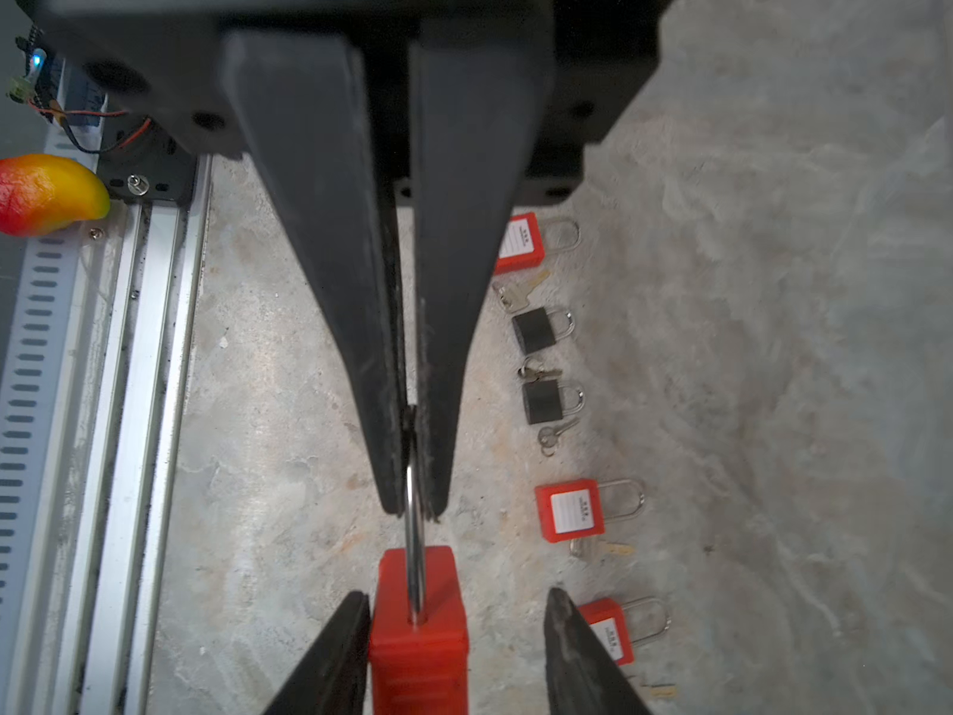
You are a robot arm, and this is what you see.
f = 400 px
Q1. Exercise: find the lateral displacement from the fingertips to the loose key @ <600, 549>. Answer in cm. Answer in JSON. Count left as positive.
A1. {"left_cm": -12.8}

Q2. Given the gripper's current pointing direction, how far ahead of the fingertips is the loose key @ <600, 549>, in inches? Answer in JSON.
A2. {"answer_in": 6.8}

